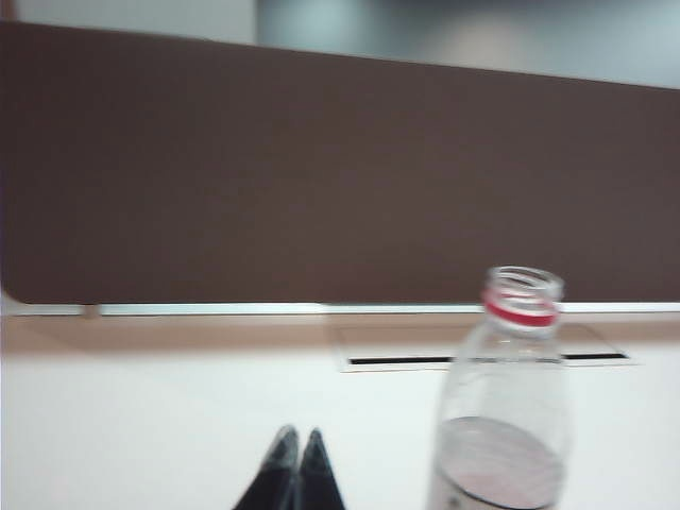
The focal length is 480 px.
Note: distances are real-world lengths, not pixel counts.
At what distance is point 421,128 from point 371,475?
0.398m

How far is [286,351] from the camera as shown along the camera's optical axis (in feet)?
1.927

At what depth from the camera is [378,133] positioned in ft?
1.934

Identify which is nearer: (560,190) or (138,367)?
(138,367)

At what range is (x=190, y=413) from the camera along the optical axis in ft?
1.515

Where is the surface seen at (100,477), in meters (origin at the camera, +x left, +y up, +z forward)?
(0.195, -0.174, 0.380)

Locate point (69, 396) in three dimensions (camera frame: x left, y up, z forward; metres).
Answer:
(0.273, -0.137, 0.474)

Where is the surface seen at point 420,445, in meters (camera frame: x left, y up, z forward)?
(-0.065, -0.173, 0.442)

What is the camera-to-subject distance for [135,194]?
573 mm

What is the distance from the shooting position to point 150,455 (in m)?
0.406

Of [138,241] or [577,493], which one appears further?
[138,241]

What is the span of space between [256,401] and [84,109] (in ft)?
1.198

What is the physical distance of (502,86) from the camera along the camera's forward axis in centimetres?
59.3

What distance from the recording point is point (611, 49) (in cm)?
91.0

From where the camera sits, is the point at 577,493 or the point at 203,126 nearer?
the point at 577,493

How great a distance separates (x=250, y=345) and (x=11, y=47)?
1.340 ft

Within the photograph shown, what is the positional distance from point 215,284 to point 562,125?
0.495 m

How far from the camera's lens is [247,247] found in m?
0.621

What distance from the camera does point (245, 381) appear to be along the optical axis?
1.700 feet

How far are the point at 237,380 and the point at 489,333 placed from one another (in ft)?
1.202

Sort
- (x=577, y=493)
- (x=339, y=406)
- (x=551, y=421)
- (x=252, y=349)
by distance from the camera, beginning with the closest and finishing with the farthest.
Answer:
(x=551, y=421)
(x=577, y=493)
(x=339, y=406)
(x=252, y=349)

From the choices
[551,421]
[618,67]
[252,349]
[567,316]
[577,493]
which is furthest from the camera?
[618,67]

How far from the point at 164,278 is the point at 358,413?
0.311 m
